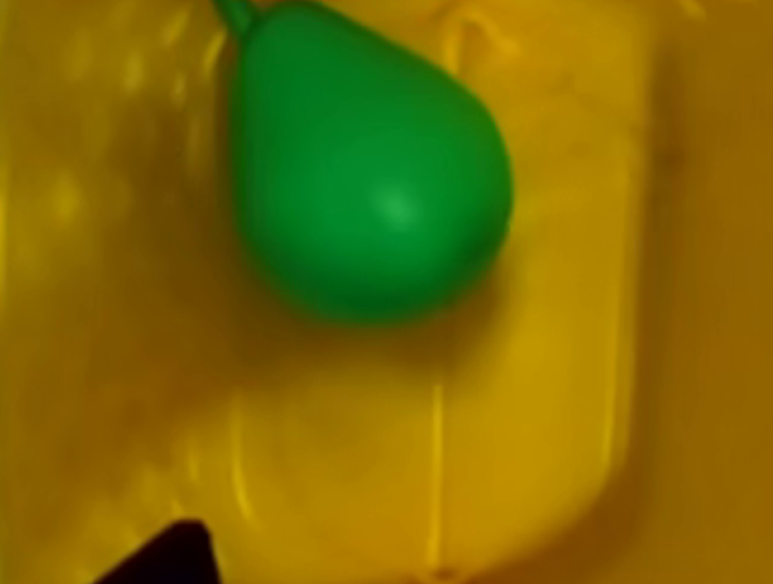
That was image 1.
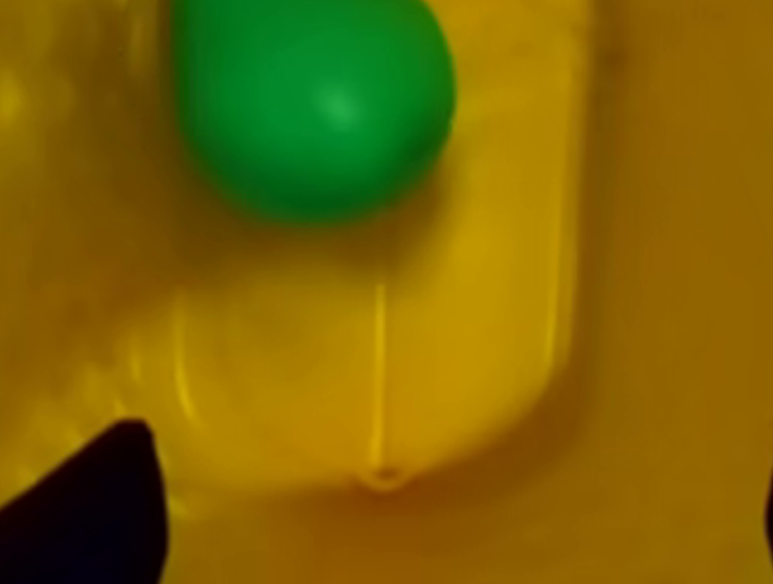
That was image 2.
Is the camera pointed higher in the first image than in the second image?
Yes.
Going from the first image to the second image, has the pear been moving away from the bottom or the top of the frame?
The bottom.
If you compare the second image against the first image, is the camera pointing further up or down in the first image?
Up.
